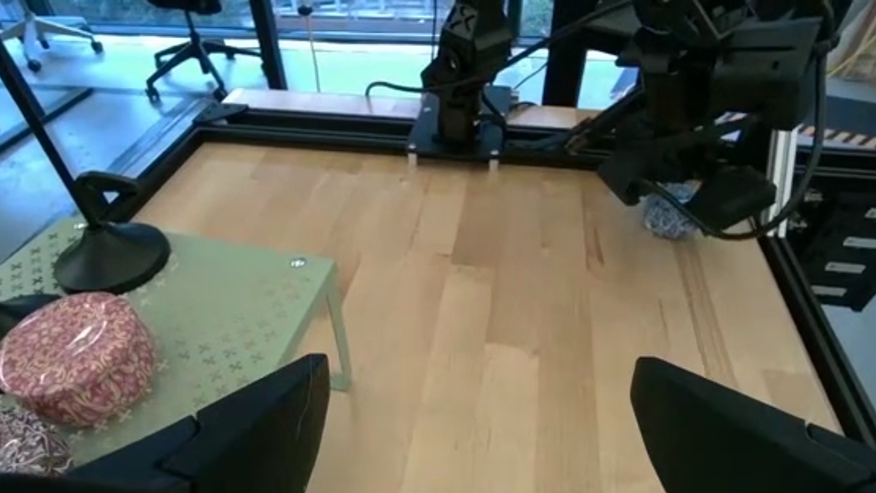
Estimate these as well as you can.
What advance is still needed to bring the fingertips level with the round red patterned dish seen at column 74, row 355?
A) 2.0 inches
B) 0.5 inches
C) 4.3 inches
D) 1.0 inches
C
Align with the round red patterned dish seen at column 74, row 355: left or right?
A) left
B) right
A
